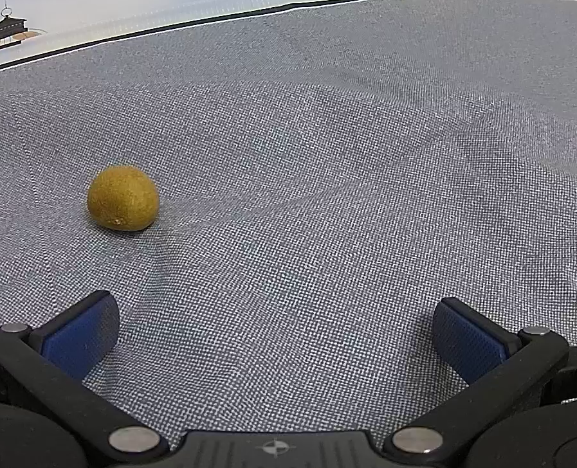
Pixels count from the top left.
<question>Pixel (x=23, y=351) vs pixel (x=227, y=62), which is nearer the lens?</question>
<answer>Comparing how far pixel (x=23, y=351) and pixel (x=227, y=62) are from the camera, the nearer is pixel (x=23, y=351).</answer>
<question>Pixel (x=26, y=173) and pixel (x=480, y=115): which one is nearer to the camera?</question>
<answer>Comparing how far pixel (x=26, y=173) and pixel (x=480, y=115) are from the camera, the nearer is pixel (x=26, y=173).</answer>
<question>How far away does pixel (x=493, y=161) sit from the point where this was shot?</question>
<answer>Measured from the camera, pixel (x=493, y=161) is 20.4 centimeters away.</answer>
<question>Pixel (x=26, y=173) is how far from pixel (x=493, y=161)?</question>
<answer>Going straight from pixel (x=493, y=161) to pixel (x=26, y=173) covers 21.1 centimeters.</answer>
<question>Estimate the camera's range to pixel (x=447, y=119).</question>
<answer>The estimated depth of pixel (x=447, y=119) from the camera is 22.7 centimeters.</answer>
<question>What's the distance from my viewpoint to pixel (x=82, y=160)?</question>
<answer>The image puts pixel (x=82, y=160) at a depth of 20.0 centimeters.</answer>
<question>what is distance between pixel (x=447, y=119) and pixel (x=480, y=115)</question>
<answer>distance from pixel (x=447, y=119) to pixel (x=480, y=115) is roughly 2.1 centimeters</answer>
